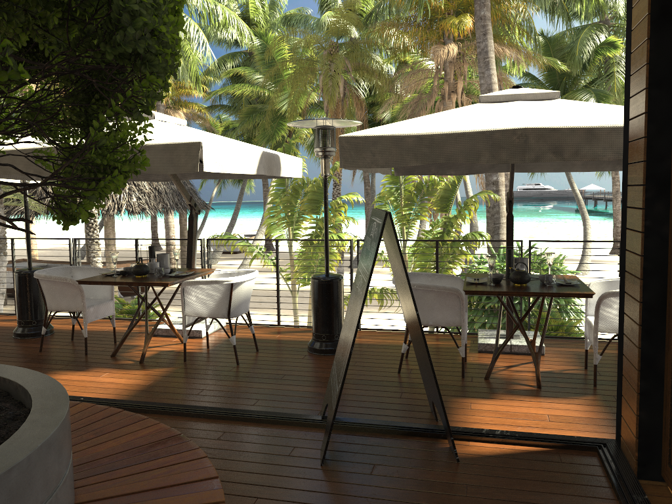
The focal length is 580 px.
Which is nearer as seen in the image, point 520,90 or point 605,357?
point 520,90

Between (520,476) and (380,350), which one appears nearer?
(520,476)

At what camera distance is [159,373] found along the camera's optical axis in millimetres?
4898

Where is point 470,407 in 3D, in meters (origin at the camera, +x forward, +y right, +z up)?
(4.03, 0.93, -1.15)

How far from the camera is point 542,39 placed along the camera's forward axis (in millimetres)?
31839

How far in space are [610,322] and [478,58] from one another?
334 inches

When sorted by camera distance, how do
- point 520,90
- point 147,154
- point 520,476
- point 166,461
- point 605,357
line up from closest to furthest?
point 166,461 → point 520,476 → point 147,154 → point 520,90 → point 605,357

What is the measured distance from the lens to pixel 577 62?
93.0 feet

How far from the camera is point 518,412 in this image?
155 inches

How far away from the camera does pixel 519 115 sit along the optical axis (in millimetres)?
3894

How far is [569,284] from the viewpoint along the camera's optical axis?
4495 mm

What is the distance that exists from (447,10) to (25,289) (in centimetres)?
1661

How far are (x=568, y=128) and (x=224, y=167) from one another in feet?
7.99

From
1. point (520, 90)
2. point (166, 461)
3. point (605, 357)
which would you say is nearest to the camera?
point (166, 461)

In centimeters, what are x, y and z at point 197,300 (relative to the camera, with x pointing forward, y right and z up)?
(514, -123, -53)

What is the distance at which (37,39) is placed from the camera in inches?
60.0

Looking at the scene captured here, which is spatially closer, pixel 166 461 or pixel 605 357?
pixel 166 461

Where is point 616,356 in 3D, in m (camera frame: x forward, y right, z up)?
(5.21, 2.51, -1.03)

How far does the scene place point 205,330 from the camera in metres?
6.14

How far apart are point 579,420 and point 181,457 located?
2.70 metres

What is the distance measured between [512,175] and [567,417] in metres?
2.27

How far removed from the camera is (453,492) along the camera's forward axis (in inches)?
114

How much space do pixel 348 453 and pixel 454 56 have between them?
17414 millimetres
